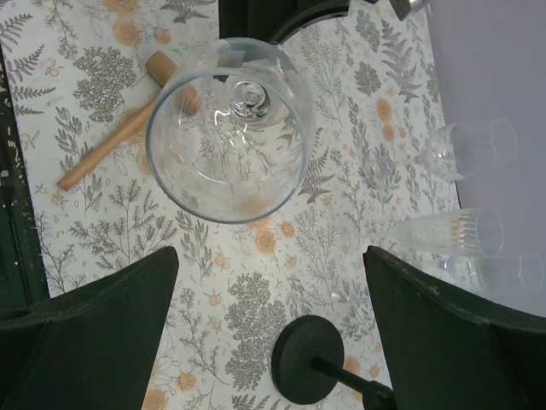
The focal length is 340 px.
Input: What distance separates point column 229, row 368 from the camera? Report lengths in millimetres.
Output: approximately 403 millimetres
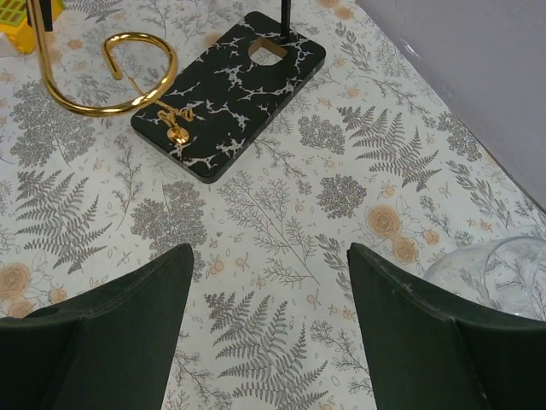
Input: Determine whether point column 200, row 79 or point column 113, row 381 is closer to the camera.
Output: point column 113, row 381
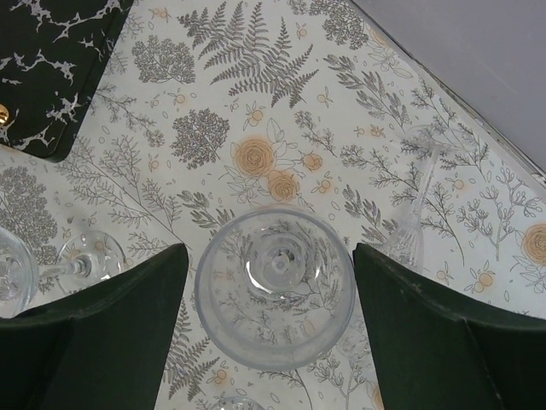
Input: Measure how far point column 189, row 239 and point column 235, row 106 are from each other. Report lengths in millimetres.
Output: approximately 141 millimetres
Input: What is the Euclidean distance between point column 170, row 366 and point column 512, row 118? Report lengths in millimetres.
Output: approximately 403 millimetres
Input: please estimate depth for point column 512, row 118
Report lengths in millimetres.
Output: approximately 316 millimetres
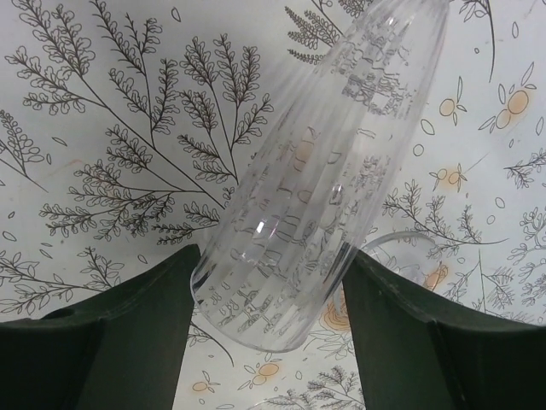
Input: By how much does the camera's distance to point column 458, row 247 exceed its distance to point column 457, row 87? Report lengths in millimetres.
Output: approximately 51 millimetres
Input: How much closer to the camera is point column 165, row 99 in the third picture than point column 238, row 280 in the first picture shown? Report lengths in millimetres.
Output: 75 millimetres
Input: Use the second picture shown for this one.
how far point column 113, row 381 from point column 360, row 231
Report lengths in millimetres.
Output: approximately 347 millimetres
